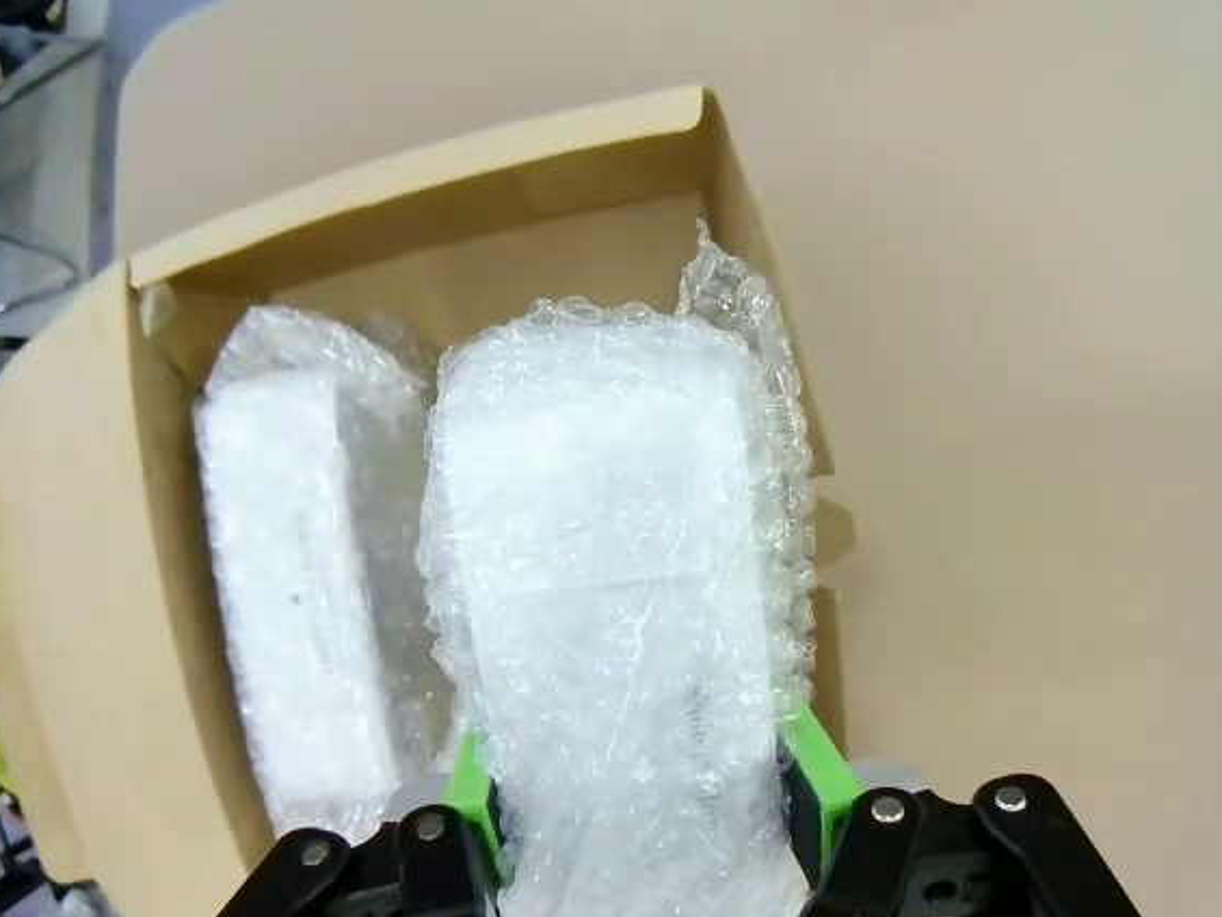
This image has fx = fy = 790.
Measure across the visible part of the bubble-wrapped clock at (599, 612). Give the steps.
True span ≈ 6.3 cm
Edge pixels: (431, 612), (809, 612)
Span in the image = 809 − 431 = 378 px
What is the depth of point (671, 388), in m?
0.115
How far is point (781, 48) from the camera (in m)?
0.268
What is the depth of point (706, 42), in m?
0.270
